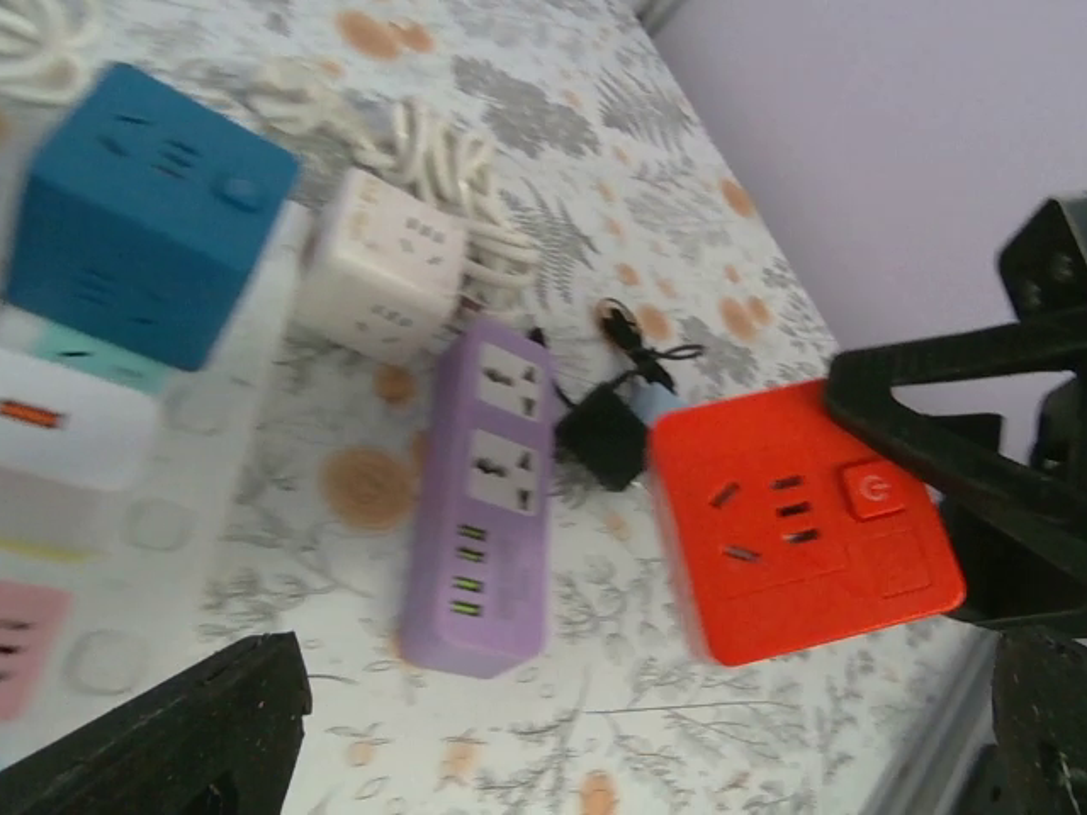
Please tell me how long the blue cube at (158, 185) is. Approximately 8.0 cm.
The blue cube at (158, 185) to the white charger at (29, 433), how far? About 8.0 cm apart.
Which object lies further away from the lens, the white charger at (29, 433) or the blue cube at (158, 185)? My answer is the blue cube.
